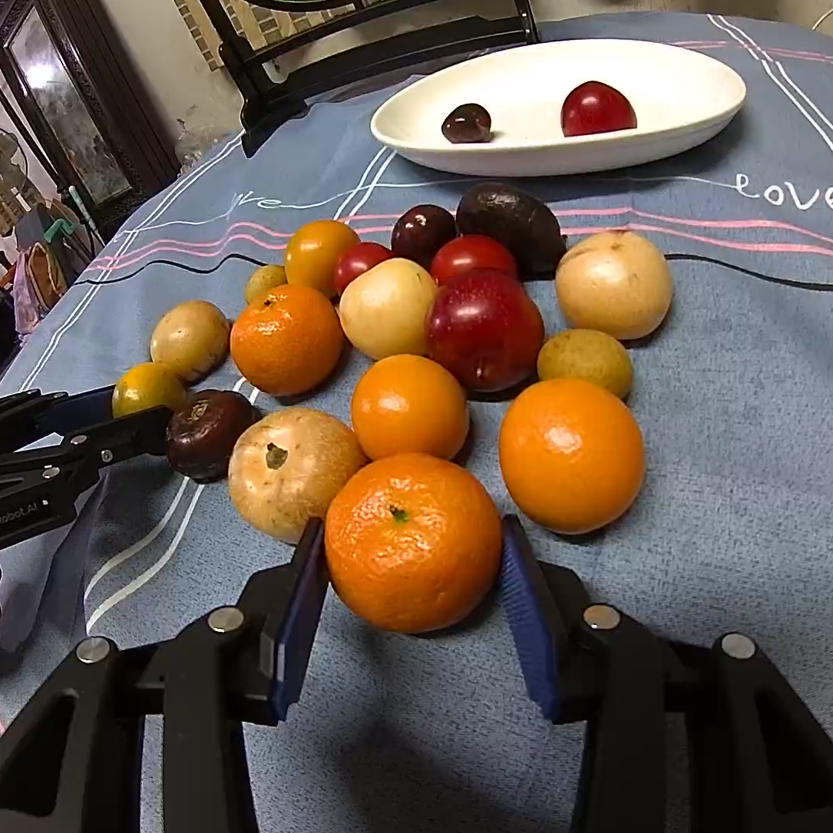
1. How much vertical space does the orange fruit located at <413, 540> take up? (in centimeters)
It stands 3.2 cm high.
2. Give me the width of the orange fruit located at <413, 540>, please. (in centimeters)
Best guess: 4.0 cm.
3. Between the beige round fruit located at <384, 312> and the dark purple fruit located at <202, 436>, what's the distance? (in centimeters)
Roughly 8.2 cm.
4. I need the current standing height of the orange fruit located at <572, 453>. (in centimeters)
It's 2.9 cm tall.
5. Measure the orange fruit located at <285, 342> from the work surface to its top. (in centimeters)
I'd say 3.1 cm.
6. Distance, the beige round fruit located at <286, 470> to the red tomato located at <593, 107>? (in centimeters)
About 21.7 cm, straight-line.
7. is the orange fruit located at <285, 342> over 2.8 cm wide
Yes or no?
yes
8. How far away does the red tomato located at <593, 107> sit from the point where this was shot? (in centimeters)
Maybe 18.8 cm.
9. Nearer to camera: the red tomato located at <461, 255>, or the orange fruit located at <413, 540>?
The orange fruit is closest.
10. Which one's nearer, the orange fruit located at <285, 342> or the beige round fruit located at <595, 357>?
The beige round fruit sits closer.
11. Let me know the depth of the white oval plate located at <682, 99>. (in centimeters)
Around 23.0 cm.
